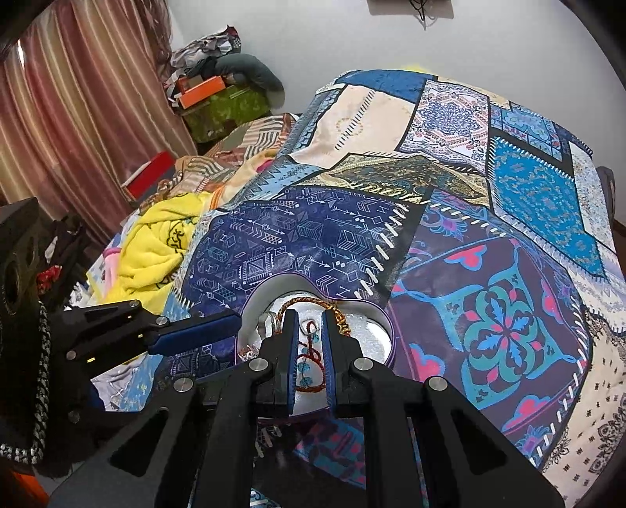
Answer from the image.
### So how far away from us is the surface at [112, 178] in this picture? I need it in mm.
~1172mm

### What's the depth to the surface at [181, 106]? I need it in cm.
~118.6cm

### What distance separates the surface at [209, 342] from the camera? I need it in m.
~0.129m

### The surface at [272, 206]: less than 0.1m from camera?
no

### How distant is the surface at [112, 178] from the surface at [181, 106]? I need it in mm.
~666mm

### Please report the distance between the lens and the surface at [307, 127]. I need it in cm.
~43.5cm

